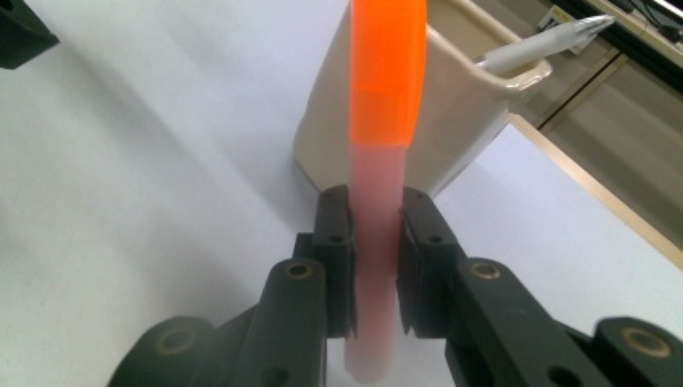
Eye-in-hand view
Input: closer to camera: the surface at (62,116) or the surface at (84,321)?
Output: The surface at (84,321)
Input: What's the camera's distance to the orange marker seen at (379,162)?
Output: 84 mm
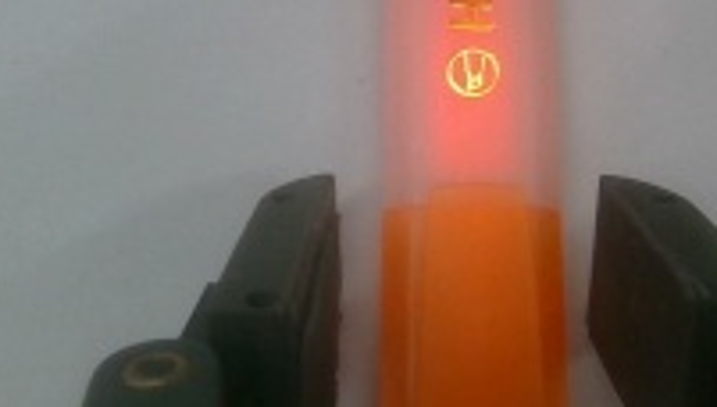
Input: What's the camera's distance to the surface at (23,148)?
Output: 117 mm
